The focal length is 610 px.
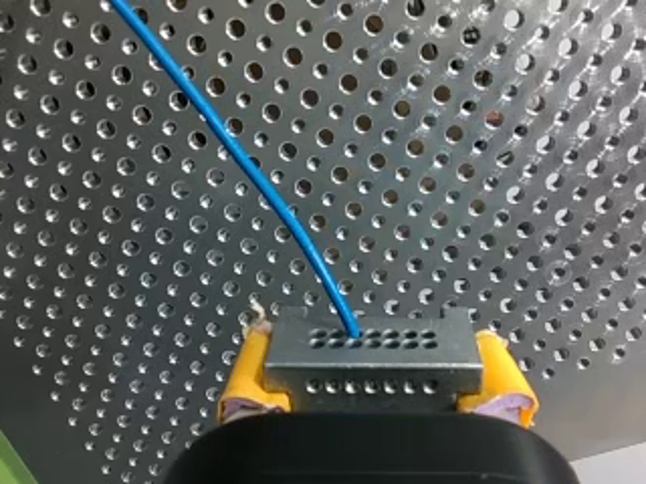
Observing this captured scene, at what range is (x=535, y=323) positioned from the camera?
33.0 centimetres

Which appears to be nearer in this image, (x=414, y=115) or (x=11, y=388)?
(x=414, y=115)

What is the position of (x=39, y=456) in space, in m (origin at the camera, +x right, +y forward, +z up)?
(-0.179, 0.397, -0.137)

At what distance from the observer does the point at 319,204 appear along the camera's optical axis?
0.32 metres

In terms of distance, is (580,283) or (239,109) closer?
(239,109)

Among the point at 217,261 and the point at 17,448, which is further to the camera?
the point at 17,448

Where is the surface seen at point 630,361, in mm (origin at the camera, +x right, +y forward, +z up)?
(175, 333, -68)

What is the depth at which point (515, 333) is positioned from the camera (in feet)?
1.11

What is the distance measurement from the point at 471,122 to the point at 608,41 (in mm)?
70

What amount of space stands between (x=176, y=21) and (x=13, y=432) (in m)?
0.27

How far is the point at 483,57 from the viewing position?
0.28m

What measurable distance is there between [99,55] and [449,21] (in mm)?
164

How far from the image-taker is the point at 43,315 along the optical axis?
0.36 metres

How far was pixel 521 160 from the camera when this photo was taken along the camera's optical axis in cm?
29.7

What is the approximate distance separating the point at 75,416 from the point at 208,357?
0.317ft

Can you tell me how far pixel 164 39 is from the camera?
0.960ft

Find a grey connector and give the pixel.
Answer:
[370,357]

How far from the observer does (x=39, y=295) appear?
0.35 m

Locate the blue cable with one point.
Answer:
(245, 160)
